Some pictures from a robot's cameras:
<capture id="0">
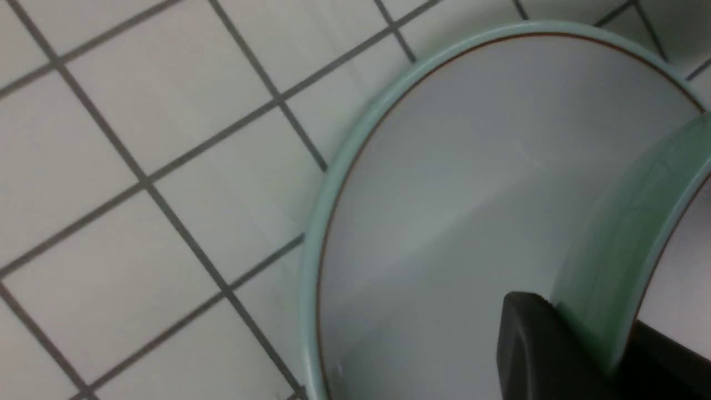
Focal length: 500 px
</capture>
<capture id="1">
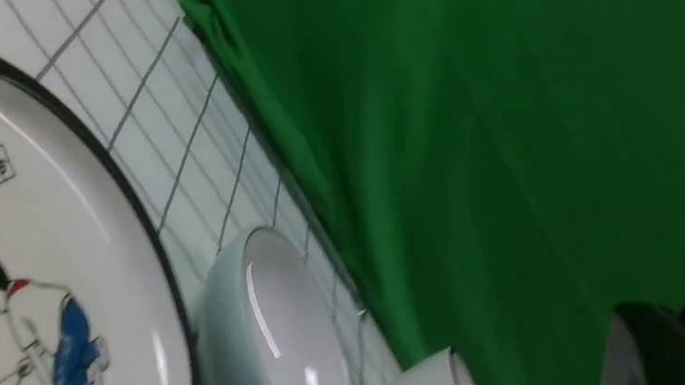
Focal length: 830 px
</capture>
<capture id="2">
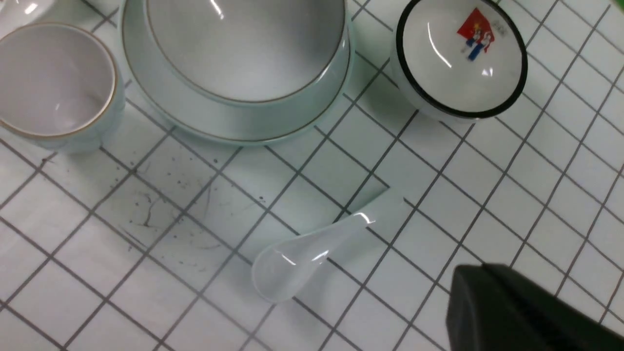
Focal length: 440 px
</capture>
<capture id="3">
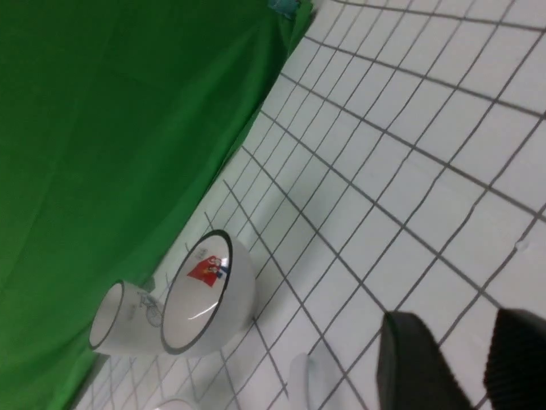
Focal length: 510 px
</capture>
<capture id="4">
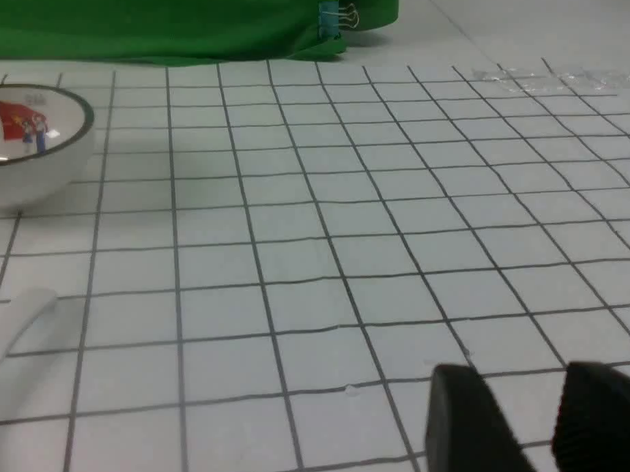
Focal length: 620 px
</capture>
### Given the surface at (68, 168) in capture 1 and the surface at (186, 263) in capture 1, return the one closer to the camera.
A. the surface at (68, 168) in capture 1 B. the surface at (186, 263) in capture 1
A. the surface at (68, 168) in capture 1

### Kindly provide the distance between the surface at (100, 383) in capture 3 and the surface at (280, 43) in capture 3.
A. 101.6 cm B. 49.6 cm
B. 49.6 cm

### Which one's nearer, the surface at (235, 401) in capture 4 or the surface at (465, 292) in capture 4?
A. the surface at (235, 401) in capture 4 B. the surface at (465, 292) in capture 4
A. the surface at (235, 401) in capture 4

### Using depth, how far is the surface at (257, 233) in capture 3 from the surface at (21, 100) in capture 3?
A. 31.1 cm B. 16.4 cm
A. 31.1 cm

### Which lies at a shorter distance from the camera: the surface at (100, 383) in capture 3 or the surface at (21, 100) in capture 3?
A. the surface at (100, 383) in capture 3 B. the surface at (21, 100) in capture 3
B. the surface at (21, 100) in capture 3

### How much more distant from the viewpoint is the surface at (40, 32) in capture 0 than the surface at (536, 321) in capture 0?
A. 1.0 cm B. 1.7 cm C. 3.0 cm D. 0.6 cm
C. 3.0 cm

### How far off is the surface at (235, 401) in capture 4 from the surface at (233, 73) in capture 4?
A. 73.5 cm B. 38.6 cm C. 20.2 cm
B. 38.6 cm

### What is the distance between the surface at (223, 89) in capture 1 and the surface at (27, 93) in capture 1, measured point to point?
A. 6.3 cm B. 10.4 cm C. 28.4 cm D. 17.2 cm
C. 28.4 cm

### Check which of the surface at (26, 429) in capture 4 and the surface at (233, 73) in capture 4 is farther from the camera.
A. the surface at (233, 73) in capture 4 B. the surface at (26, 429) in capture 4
A. the surface at (233, 73) in capture 4

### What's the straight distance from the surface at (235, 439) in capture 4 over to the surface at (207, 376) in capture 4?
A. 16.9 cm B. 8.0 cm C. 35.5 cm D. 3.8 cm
D. 3.8 cm

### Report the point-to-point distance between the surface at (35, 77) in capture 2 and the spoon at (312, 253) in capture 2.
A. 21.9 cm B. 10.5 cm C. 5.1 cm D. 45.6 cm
A. 21.9 cm

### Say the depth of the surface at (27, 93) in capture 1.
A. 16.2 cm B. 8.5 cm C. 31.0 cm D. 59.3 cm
C. 31.0 cm

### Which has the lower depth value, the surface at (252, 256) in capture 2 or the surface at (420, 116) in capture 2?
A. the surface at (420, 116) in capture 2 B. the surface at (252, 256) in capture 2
B. the surface at (252, 256) in capture 2

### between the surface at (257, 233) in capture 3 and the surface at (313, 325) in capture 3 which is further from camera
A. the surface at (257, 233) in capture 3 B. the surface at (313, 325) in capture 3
A. the surface at (257, 233) in capture 3

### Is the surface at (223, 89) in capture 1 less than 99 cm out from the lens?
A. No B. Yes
B. Yes

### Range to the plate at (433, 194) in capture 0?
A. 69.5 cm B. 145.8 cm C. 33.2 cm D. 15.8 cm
D. 15.8 cm

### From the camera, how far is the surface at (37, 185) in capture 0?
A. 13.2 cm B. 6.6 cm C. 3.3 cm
A. 13.2 cm

